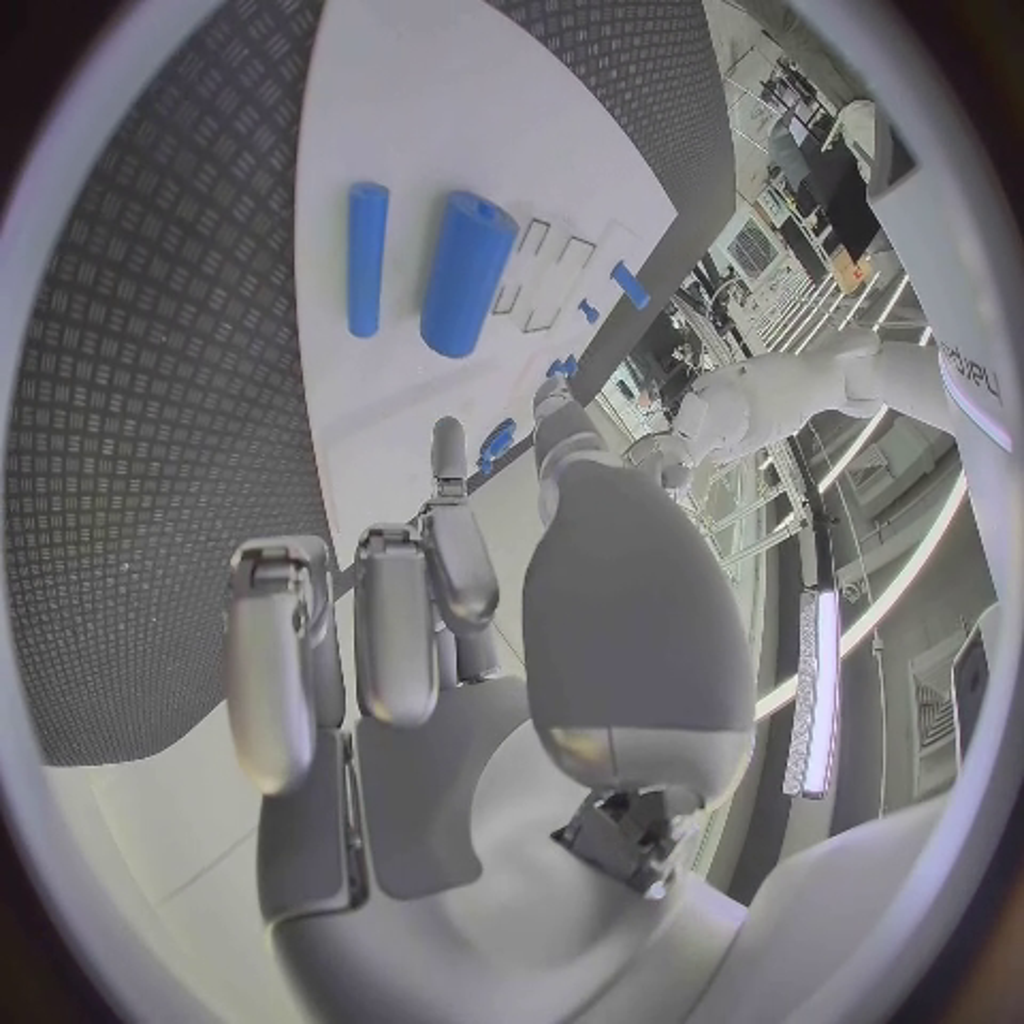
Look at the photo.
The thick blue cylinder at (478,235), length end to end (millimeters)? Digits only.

63

